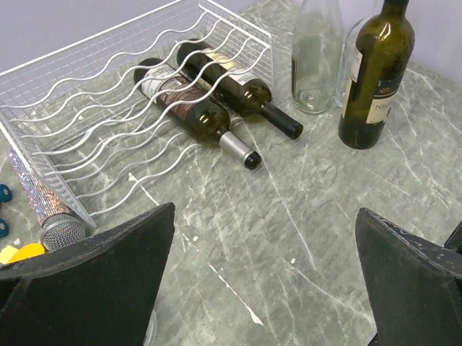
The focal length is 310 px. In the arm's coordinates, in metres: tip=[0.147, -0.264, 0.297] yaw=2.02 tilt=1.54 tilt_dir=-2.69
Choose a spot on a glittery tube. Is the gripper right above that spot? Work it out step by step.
Glittery tube: pixel (47, 205)
Where the gripper would land: (267, 333)
Offset right in the image ≈ -0.313 m
Offset up in the image ≈ 0.148 m
Image right, in the arm's axes = (cos(yaw), sin(yaw)) = (cos(2.02), sin(2.02)) = (-0.434, 0.901)
Image up, in the arm's axes = (-sin(yaw), cos(yaw)) = (-0.901, -0.434)
Move = offset right · image right + offset up · image up = -0.313 · (-0.434, 0.901) + 0.148 · (-0.901, -0.434) = (0.002, -0.346) m
Goal = tip + move = (0.147, -0.264) + (0.002, -0.346) = (0.149, -0.610) m
Length of the move = √(0.002² + (-0.346)²) = 0.346 m
Lined up (within 0.02 m)? 0.346 ≥ 0.02, so no
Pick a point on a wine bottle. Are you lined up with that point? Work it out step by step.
Wine bottle: pixel (385, 39)
Where the gripper would land: (267, 333)
Offset right in the image ≈ 0.138 m
Offset up in the image ≈ 0.292 m
Image right, in the arm's axes = (cos(yaw), sin(yaw)) = (cos(2.02), sin(2.02)) = (-0.434, 0.901)
Image up, in the arm's axes = (-sin(yaw), cos(yaw)) = (-0.901, -0.434)
Move = offset right · image right + offset up · image up = 0.138 · (-0.434, 0.901) + 0.292 · (-0.901, -0.434) = (-0.323, -0.002) m
Goal = tip + move = (0.147, -0.264) + (-0.323, -0.002) = (-0.176, -0.266) m
Length of the move = √((-0.323)² + (-0.002)²) = 0.323 m
Lined up (within 0.02 m)? 0.323 ≥ 0.02, so no
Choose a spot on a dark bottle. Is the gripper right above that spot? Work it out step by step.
Dark bottle: pixel (242, 91)
Where the gripper would land: (267, 333)
Offset right in the image ≈ -0.051 m
Offset up in the image ≈ 0.352 m
Image right, in the arm's axes = (cos(yaw), sin(yaw)) = (cos(2.02), sin(2.02)) = (-0.434, 0.901)
Image up, in the arm's axes = (-sin(yaw), cos(yaw)) = (-0.901, -0.434)
Move = offset right · image right + offset up · image up = -0.051 · (-0.434, 0.901) + 0.352 · (-0.901, -0.434) = (-0.295, -0.199) m
Goal = tip + move = (0.147, -0.264) + (-0.295, -0.199) = (-0.148, -0.463) m
Length of the move = √((-0.295)² + (-0.199)²) = 0.356 m
Lined up (within 0.02 m)? 0.356 ≥ 0.02, so no
